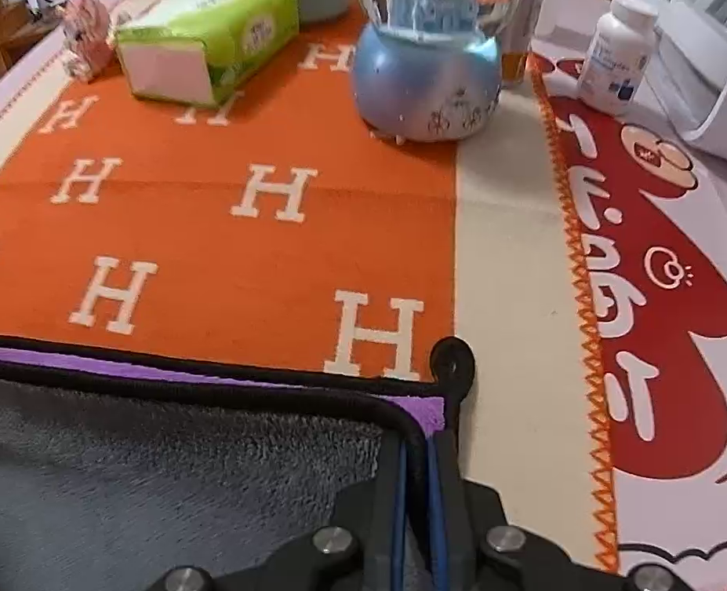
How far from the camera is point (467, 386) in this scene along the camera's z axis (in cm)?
20.5

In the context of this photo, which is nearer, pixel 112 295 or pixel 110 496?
pixel 110 496

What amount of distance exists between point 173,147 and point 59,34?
1.357 feet

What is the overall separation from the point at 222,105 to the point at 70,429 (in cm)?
25.5

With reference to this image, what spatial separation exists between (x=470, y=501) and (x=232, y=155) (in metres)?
0.275

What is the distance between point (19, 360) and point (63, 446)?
61 millimetres

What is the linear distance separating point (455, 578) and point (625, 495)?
0.156m

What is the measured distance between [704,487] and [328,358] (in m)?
0.197

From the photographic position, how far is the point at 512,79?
35.2 cm

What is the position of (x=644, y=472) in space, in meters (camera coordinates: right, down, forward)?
(0.129, 0.082, 0.184)

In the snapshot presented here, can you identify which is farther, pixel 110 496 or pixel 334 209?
pixel 334 209

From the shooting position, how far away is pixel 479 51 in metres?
0.258

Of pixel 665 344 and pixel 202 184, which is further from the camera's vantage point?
pixel 202 184

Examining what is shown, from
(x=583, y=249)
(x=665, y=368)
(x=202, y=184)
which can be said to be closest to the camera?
(x=665, y=368)

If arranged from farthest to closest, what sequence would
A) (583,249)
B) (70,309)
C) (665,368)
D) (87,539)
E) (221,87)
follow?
1. (221,87)
2. (583,249)
3. (70,309)
4. (665,368)
5. (87,539)

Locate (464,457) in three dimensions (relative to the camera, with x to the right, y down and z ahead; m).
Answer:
(0.042, 0.069, 0.192)

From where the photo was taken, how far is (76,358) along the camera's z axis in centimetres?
21.1

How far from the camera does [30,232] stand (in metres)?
0.270

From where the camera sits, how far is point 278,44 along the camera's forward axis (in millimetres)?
375

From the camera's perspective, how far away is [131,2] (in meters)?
0.510

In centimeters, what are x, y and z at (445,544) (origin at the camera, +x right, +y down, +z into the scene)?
(1.4, 4.5, 7.7)

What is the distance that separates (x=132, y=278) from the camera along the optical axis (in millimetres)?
246

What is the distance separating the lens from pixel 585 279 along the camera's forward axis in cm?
24.6
